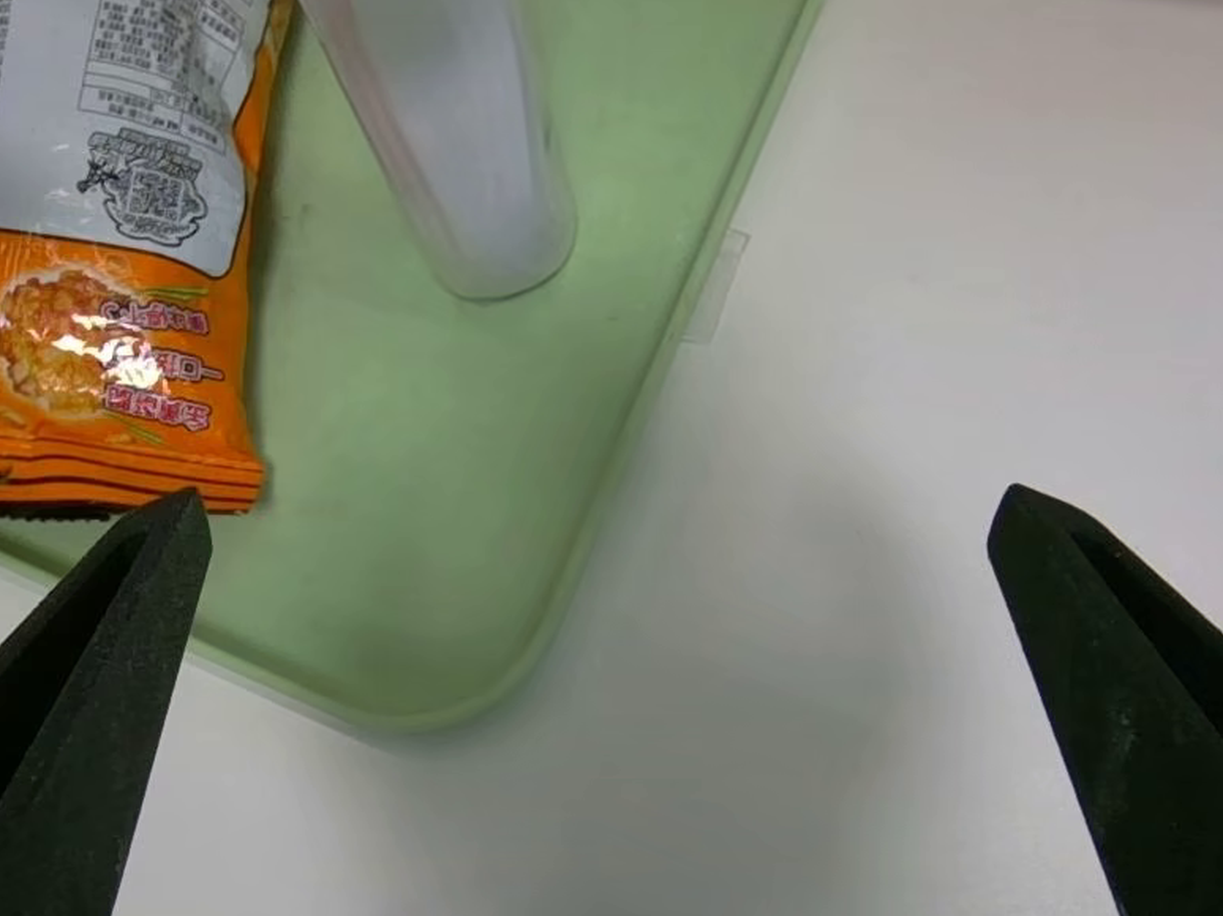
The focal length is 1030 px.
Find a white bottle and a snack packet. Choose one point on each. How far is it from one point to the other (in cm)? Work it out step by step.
White bottle: at (425, 46), depth ~ 16.8 cm
Snack packet: at (18, 389), depth ~ 22.3 cm
Difference in the image plane ~ 10.5 cm
Depth difference = 22.3 - 16.8 = 5.5 cm
Distance = sqrt(difference in the image plane**2 + depth difference**2) = sqrt(10.5**2 + 5.5**2) = 11.9 cm
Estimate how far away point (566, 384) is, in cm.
23.8
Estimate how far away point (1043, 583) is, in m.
0.103
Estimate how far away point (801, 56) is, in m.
0.253
